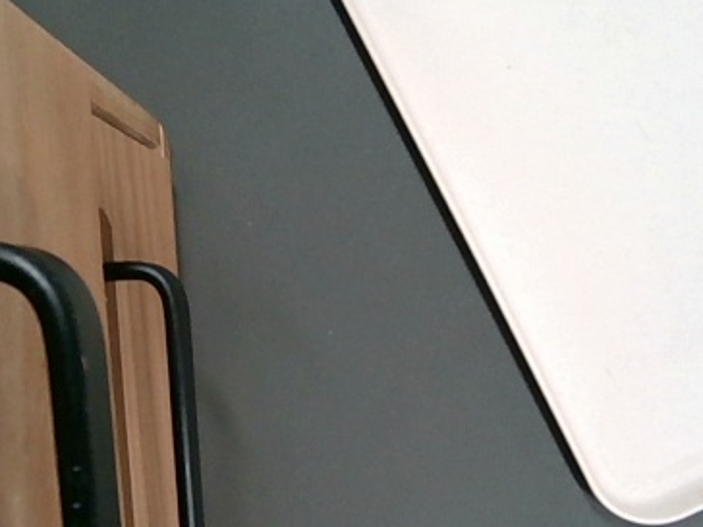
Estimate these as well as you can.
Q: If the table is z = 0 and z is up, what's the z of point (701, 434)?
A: 0.0 cm
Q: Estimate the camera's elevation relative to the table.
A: 40.0 cm
